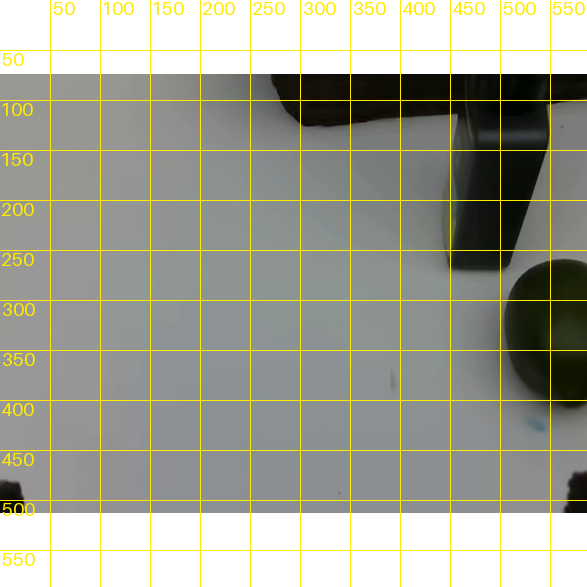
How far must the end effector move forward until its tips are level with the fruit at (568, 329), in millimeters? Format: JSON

{"answer_mm": 233}

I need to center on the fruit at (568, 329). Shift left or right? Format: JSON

{"answer": "right"}

